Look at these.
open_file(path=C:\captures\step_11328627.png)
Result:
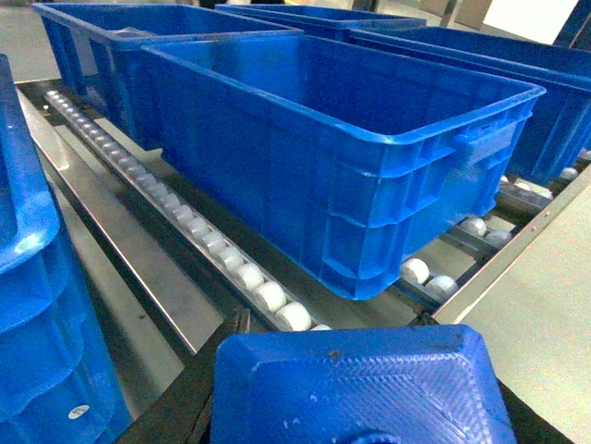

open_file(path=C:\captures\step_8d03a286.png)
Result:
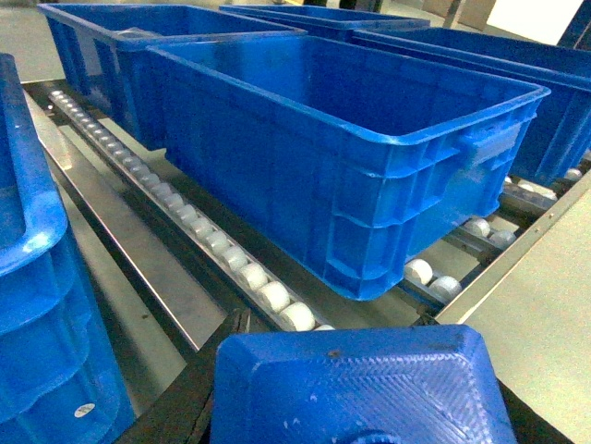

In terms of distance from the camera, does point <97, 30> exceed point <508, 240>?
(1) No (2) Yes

2

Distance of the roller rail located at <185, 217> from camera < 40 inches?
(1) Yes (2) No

1

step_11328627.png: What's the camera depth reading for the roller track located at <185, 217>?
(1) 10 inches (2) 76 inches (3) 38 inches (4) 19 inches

4

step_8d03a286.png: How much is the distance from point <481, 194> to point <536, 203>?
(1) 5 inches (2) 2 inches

1

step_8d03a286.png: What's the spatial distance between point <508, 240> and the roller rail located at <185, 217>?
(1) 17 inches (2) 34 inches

1

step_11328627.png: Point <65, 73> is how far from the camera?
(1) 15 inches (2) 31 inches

2

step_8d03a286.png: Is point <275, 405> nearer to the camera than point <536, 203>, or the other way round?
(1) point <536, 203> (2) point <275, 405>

2

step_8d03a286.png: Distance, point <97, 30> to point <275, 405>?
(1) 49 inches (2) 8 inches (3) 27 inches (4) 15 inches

3

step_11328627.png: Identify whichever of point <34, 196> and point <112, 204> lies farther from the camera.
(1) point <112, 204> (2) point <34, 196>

1

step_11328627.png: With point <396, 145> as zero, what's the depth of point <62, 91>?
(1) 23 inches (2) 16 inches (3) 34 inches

1

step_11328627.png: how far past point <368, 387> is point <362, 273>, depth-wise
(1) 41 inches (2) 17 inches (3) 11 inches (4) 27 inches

3

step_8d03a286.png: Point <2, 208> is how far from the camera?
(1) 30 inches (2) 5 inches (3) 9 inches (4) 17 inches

4

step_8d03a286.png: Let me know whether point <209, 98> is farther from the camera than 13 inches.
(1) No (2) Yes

2

